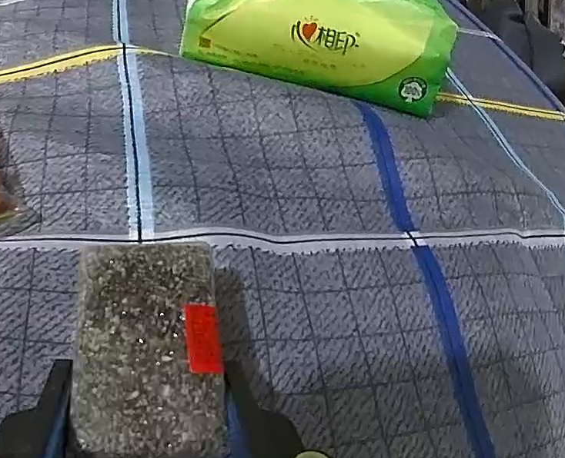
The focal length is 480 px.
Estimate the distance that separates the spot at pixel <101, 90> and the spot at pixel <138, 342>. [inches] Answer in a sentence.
The real-world distance between the spot at pixel <101, 90> and the spot at pixel <138, 342> is approximately 5.4 inches.

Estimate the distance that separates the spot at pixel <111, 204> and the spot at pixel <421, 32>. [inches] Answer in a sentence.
The real-world distance between the spot at pixel <111, 204> and the spot at pixel <421, 32> is approximately 6.4 inches.

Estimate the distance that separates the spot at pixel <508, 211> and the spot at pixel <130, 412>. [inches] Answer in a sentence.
The real-world distance between the spot at pixel <508, 211> and the spot at pixel <130, 412> is approximately 7.3 inches.

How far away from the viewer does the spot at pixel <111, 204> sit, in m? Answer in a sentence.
The range from the camera to the spot at pixel <111, 204> is 0.156 meters.

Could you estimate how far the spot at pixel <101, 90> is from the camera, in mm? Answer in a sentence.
Seen from the camera, the spot at pixel <101, 90> lies at a depth of 197 millimeters.

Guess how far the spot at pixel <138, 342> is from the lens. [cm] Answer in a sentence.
The camera sees the spot at pixel <138, 342> at a depth of 10.3 centimeters.

